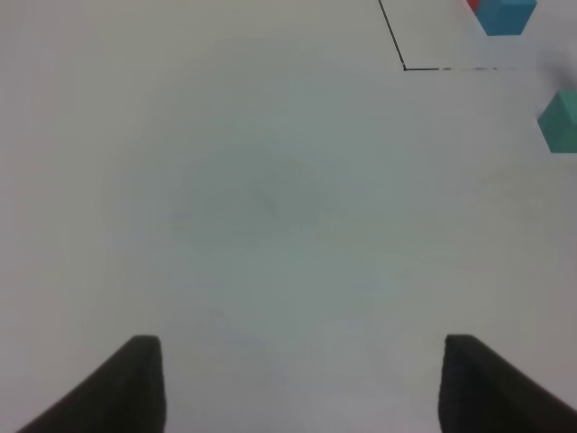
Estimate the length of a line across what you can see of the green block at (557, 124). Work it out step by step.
Physical size ≈ 5.3 cm
Edges: (557, 92), (557, 152)
Size in pixels = 152 - 92 = 60 px
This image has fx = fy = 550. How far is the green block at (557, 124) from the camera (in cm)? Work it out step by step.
Distance from the camera = focal length × physical size / size in pixels = 550 × 5.3 / 60 = 48.6 cm
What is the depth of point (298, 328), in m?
0.37
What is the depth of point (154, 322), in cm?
36.6
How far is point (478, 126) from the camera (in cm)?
50.5
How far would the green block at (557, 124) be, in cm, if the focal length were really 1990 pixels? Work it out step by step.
Distance from the camera = focal length × physical size / size in pixels = 1990 × 5.3 / 60 = 175.8 cm
